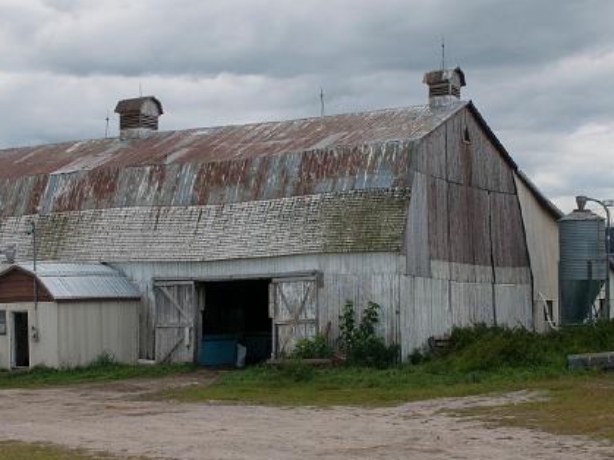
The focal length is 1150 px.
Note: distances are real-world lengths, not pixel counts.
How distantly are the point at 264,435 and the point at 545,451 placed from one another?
5101mm

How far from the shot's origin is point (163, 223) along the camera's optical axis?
37262 mm

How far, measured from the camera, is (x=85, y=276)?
36.0 m

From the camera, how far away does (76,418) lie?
2375 centimetres

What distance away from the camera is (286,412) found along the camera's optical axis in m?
23.9

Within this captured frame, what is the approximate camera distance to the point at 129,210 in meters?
38.5

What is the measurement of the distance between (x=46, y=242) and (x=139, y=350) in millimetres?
6000

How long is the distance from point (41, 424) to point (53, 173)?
20.6m

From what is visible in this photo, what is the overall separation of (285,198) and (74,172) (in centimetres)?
1004

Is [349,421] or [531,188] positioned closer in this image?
[349,421]

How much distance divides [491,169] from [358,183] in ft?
22.0

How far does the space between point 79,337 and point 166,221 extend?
15.9 feet

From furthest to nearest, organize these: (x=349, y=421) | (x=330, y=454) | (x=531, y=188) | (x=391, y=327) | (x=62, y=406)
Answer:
(x=531, y=188), (x=391, y=327), (x=62, y=406), (x=349, y=421), (x=330, y=454)

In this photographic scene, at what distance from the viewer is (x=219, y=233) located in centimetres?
3566

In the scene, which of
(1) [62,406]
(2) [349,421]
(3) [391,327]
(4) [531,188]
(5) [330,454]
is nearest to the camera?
(5) [330,454]

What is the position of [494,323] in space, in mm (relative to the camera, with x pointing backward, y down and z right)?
(-37166, 2993, 6028)

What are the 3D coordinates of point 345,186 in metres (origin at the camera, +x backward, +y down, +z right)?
(-34.01, -1.27, 1.12)

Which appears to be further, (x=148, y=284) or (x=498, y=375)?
(x=148, y=284)

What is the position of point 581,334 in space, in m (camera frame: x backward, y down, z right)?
(-32.16, 2.91, 7.61)

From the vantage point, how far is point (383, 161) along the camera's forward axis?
33.7 metres

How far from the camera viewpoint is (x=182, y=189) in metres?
37.8

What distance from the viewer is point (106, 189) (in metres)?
39.8

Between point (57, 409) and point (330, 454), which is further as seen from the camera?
point (57, 409)
